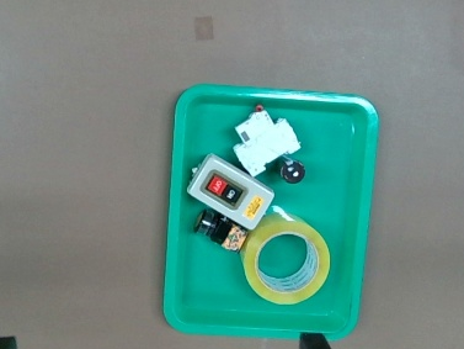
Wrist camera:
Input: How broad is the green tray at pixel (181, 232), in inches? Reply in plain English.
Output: The green tray at pixel (181, 232) is roughly 10in across.
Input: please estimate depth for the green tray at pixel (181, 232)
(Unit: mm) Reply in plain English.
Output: The z-distance from the camera to the green tray at pixel (181, 232) is 632mm.
